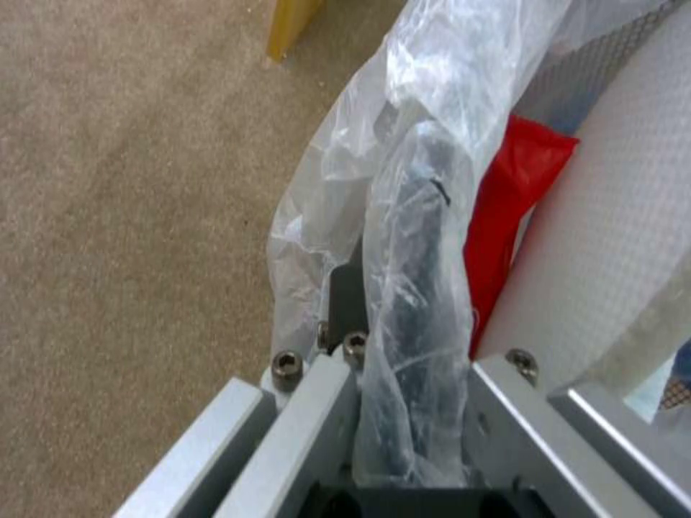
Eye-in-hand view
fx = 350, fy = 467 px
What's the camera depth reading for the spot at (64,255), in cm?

36.5cm.

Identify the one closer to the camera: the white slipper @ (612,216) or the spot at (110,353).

The white slipper @ (612,216).

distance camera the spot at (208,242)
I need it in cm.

43.0cm.

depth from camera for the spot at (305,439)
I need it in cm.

7.0cm.

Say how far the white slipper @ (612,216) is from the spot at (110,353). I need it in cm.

40.9cm.

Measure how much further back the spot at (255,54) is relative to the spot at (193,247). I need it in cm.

14.6cm.

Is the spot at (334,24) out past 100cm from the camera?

No.

